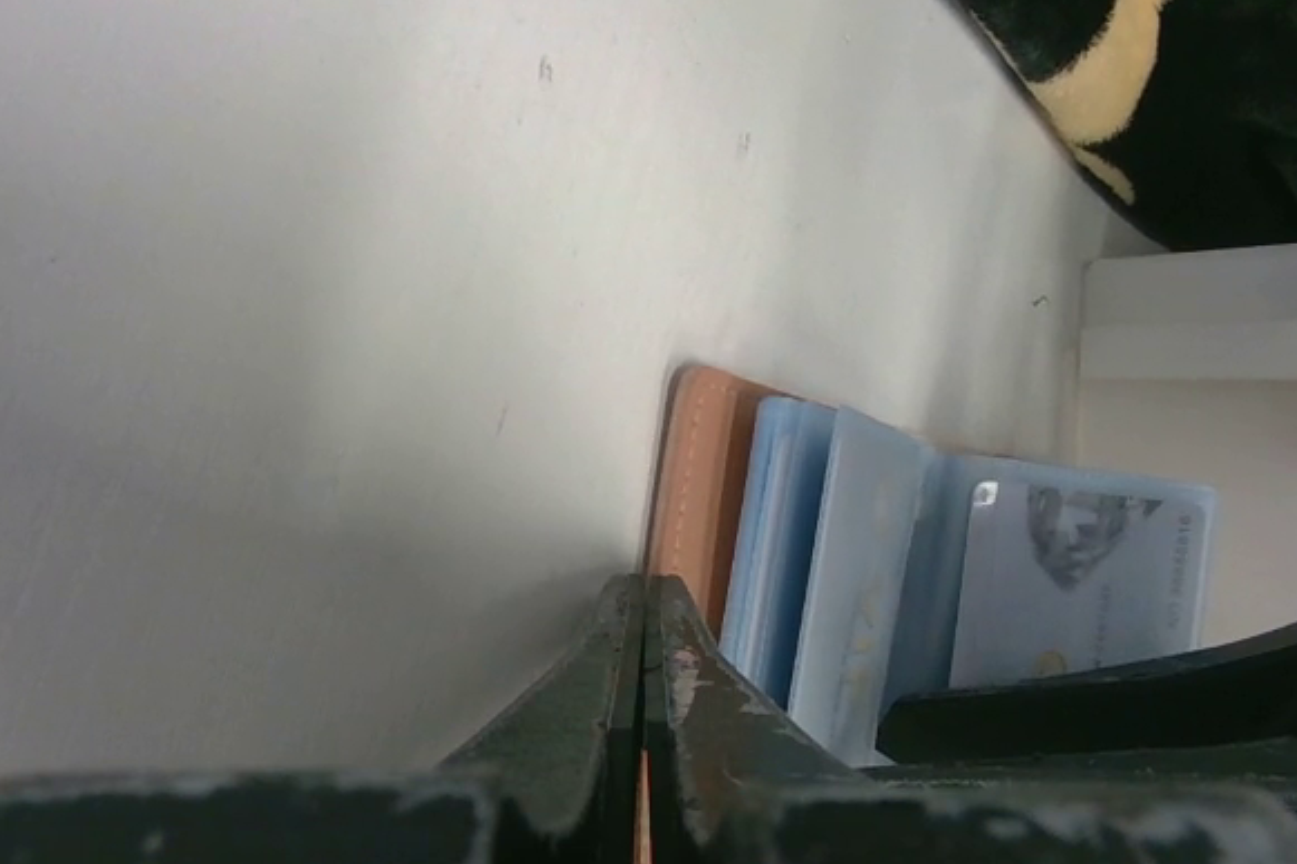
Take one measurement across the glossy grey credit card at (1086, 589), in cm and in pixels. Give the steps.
Actual span ≈ 5.3 cm
Endpoints: (963, 577), (1200, 601)
Apparent span = sqrt((1200 - 963)^2 + (601 - 577)^2) = 238 px
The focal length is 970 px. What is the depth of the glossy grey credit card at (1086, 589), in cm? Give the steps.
Depth = focal length * actual span / apparent span = 970 * 5.3 / 238 = 21.6 cm
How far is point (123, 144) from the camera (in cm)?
9.7
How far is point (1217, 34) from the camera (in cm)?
25.0
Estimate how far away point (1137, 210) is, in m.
0.281
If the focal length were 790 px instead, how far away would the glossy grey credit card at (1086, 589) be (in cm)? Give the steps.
Depth = focal length * actual span / apparent span = 790 * 5.3 / 238 = 17.6 cm
